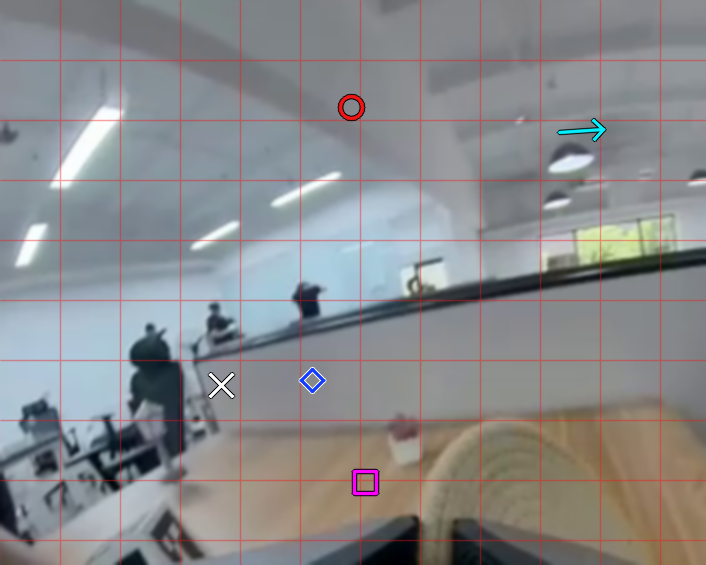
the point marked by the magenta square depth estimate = 49 cm
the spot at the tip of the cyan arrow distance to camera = 478 cm
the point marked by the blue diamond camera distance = 82 cm
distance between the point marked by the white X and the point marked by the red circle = 197 cm
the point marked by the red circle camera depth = 225 cm
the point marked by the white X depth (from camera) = 100 cm
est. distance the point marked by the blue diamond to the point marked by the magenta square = 36 cm
